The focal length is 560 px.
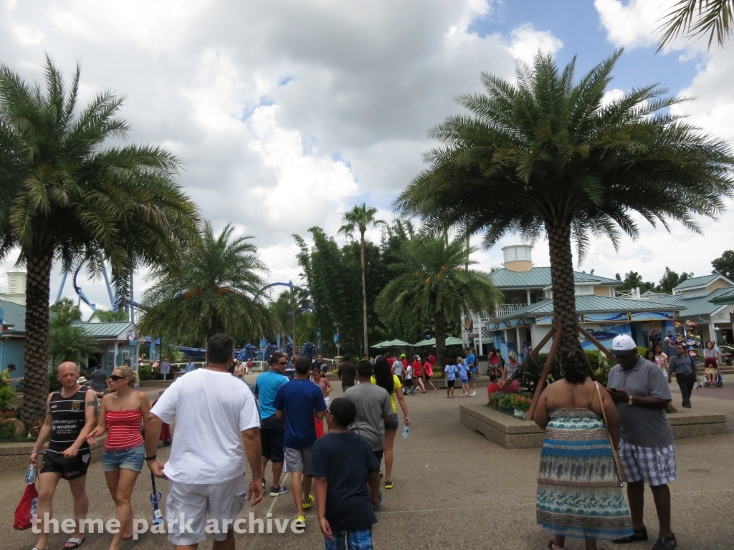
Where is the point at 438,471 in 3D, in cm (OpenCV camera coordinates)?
(97, 268, 766)

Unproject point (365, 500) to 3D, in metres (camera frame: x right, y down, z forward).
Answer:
(-0.01, 1.42, 3.53)

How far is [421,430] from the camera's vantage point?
11.5 meters

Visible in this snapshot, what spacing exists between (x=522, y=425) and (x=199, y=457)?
6.71 meters

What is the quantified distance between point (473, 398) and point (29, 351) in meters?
13.1

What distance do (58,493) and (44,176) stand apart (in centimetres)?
529

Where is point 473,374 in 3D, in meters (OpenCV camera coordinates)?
(4.24, 3.99, 22.38)

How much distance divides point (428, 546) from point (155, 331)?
1766cm

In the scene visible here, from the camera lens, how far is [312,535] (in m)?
5.21

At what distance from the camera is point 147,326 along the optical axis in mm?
20109

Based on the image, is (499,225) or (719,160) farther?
(499,225)

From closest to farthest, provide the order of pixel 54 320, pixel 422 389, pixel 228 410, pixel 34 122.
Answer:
1. pixel 228 410
2. pixel 34 122
3. pixel 422 389
4. pixel 54 320

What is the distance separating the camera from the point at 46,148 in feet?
33.0

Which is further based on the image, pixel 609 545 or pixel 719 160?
pixel 719 160

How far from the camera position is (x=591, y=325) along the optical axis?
30.2 m

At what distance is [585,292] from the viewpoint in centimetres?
3506

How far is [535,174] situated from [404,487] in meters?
6.76

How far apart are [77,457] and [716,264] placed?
81.0 m

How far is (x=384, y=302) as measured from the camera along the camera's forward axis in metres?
28.5

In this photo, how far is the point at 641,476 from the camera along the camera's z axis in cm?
454

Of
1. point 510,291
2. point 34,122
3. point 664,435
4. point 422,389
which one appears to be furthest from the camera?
point 510,291

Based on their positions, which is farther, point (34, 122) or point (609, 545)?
point (34, 122)

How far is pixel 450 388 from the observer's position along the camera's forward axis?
1903cm
